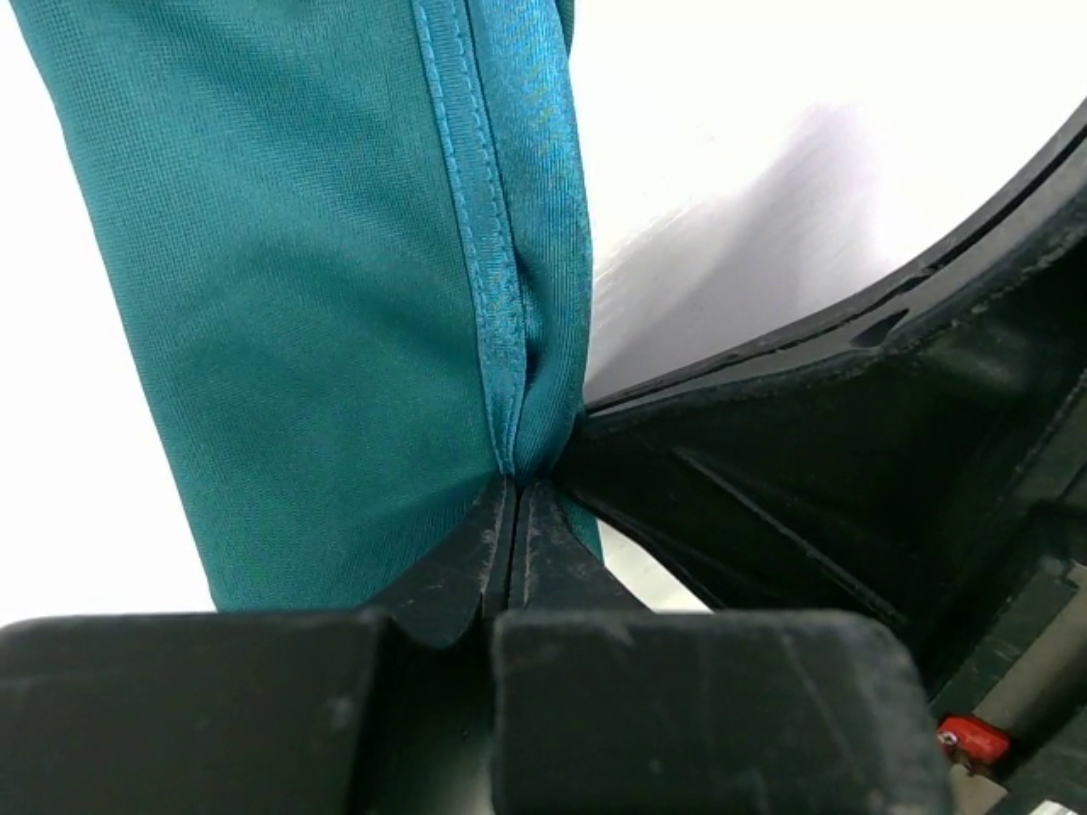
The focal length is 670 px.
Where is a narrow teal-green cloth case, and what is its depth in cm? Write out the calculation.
Location: (333, 191)
Endpoints: (119, 307), (590, 271)
Span in the image = √((590 − 119)² + (307 − 271)²) = 472 px
Actual span ≈ 8.5 cm
Distance = focal length × actual span / span in the image = 670 × 8.5 / 472 = 12.1 cm
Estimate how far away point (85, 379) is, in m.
0.123
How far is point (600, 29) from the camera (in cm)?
13.1
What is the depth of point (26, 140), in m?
0.110
